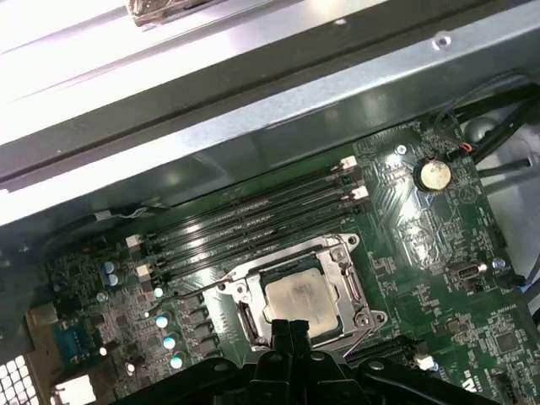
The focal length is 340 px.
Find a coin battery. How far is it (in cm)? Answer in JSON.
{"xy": [434, 175], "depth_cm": 22.0}
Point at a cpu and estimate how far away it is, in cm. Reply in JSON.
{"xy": [295, 295], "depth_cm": 21.9}
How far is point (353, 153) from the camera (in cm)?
22.8
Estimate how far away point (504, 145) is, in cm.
24.1
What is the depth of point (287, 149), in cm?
18.1
